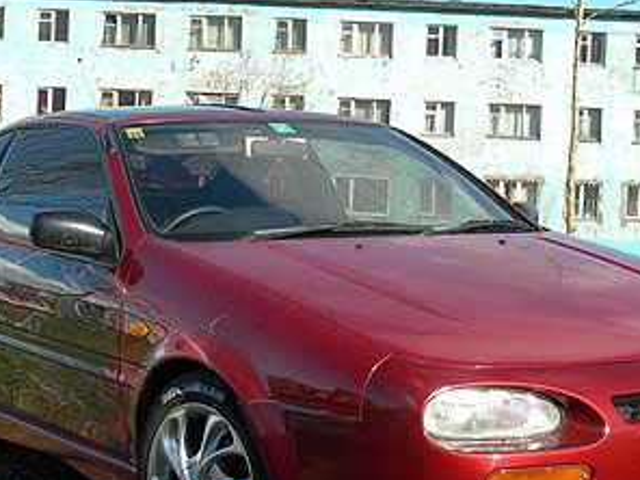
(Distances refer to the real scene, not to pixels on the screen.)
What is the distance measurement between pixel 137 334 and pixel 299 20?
4797 cm

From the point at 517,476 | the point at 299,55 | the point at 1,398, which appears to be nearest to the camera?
the point at 517,476

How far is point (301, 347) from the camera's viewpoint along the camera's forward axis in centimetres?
354

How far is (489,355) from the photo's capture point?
334cm

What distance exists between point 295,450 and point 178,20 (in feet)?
159

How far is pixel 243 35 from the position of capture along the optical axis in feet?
168

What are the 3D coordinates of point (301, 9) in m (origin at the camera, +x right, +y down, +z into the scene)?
(-0.69, -8.66, 51.28)

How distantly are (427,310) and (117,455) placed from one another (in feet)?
4.09

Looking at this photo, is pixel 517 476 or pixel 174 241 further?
pixel 174 241

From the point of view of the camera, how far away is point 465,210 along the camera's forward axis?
4.96 metres

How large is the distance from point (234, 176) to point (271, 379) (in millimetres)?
1265

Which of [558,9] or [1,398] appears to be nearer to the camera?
[1,398]

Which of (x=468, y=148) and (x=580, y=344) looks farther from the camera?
(x=468, y=148)

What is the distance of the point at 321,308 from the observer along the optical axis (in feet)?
11.9

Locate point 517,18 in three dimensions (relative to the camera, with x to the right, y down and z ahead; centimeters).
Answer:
(754, -844, 5177)

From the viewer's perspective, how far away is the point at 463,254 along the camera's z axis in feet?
14.0

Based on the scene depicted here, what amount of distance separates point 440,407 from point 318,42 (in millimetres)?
48731

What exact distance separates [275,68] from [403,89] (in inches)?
196

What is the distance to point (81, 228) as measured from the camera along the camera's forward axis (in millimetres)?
4422

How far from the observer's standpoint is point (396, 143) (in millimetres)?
5372

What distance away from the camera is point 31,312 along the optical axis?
479 centimetres

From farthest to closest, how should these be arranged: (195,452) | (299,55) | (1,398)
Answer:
(299,55)
(1,398)
(195,452)

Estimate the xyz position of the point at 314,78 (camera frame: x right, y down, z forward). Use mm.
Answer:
(-201, -6072, 51320)
